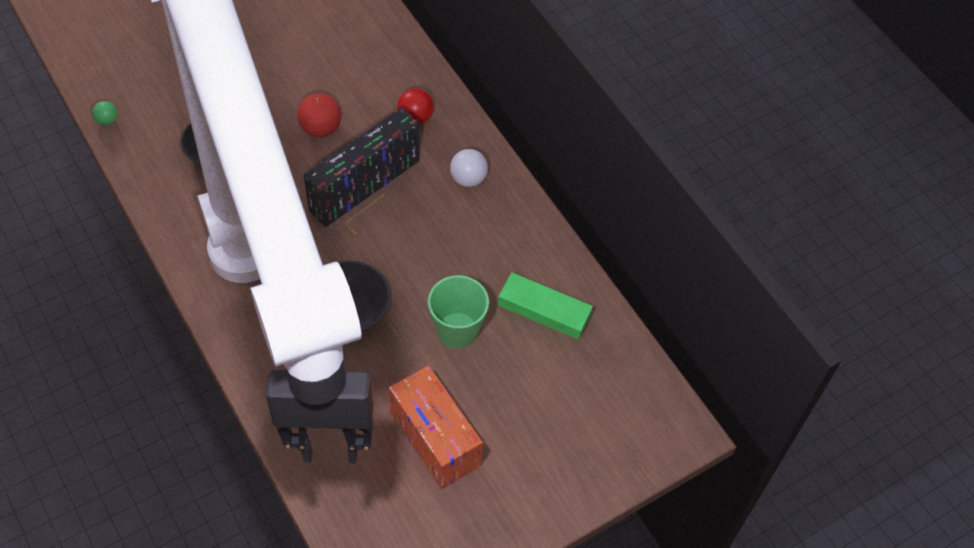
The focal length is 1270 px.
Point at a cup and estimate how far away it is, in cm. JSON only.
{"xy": [458, 310], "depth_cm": 180.6}
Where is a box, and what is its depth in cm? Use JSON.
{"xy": [435, 427], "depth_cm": 163.7}
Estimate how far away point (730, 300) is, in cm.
177.9
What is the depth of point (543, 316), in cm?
179.1
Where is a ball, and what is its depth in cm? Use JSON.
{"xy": [417, 104], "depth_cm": 194.2}
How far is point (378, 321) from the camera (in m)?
1.765
